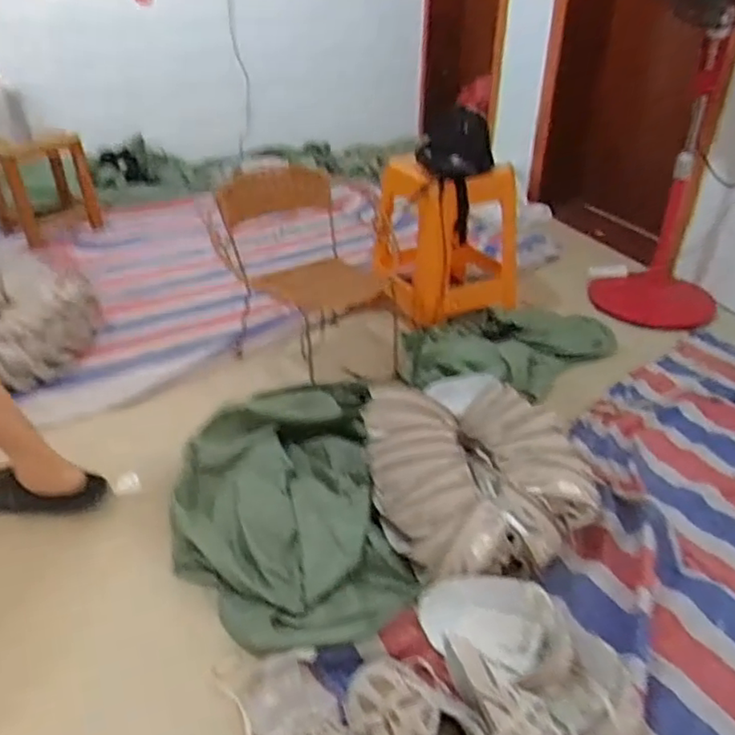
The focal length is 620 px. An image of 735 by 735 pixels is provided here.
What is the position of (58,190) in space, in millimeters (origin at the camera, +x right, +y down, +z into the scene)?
(-1218, -697, 2436)

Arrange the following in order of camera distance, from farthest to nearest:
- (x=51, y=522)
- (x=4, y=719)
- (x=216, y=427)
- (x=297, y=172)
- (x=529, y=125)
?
(x=529, y=125) > (x=297, y=172) > (x=216, y=427) > (x=51, y=522) > (x=4, y=719)

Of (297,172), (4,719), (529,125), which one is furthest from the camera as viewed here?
(529,125)

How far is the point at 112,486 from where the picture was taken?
4.328 ft

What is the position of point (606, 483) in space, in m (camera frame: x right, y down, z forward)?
(0.493, 0.240, 1.279)

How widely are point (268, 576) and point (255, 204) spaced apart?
38.31 inches

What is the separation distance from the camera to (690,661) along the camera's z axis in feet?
3.373

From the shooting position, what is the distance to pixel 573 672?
0.922 m

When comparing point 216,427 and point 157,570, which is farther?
point 216,427

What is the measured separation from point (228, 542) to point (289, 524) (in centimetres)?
11.5

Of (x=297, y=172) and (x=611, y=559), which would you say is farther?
(x=297, y=172)

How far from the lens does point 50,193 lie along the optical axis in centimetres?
242.1

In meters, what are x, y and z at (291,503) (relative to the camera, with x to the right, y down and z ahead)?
(-0.148, 0.265, 1.204)

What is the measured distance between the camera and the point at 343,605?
1045 mm

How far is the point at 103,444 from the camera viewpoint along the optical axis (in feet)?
4.929

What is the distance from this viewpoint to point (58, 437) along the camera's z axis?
57.89 inches

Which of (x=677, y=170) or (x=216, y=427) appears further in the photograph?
(x=677, y=170)

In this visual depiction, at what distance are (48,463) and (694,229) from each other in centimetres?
186.2

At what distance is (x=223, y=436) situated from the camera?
4.578 ft

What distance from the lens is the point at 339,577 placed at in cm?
108.3

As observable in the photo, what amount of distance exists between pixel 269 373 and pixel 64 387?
516 mm

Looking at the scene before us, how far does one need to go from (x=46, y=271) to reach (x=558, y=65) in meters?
1.934

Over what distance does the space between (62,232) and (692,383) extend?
232.3 centimetres
